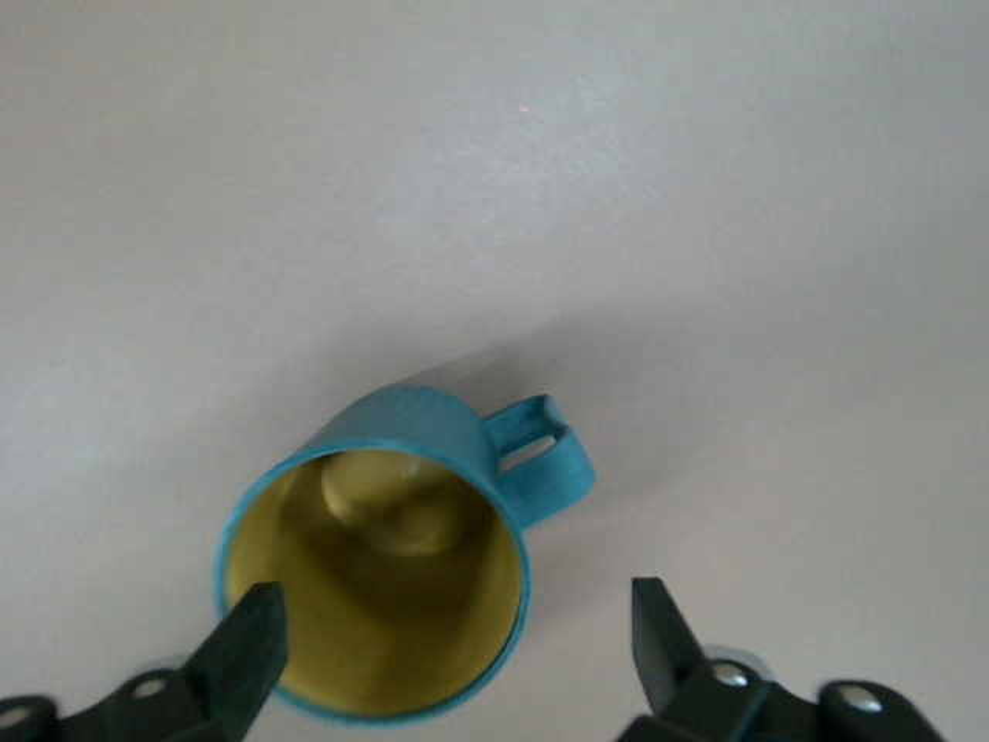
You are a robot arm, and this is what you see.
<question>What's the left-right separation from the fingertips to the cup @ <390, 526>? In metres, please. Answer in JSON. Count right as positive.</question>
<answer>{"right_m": -0.032}</answer>
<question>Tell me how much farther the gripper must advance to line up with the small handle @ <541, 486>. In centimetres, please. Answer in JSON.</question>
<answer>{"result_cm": 4.8}</answer>
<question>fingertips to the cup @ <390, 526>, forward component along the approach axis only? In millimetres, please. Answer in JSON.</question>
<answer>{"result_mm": 78}</answer>
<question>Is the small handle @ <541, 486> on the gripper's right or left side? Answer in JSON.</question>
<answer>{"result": "right"}</answer>
